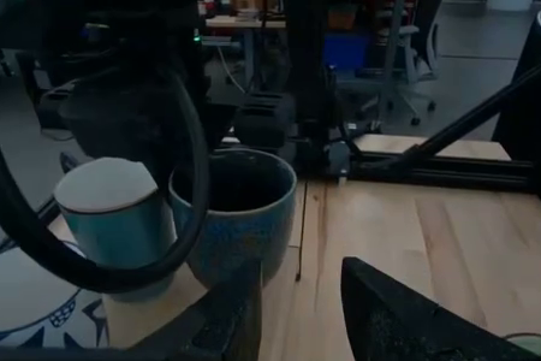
Q: To get the tool pointing straight at the blue mug located at 11,307, which way do I go and by how much (cm)?
A: Left 17.2 cm and down 8.2 cm.
Q: In this picture, how far from the camera is the blue mug located at 11,307 (cm)?
A: ~23.8 cm.
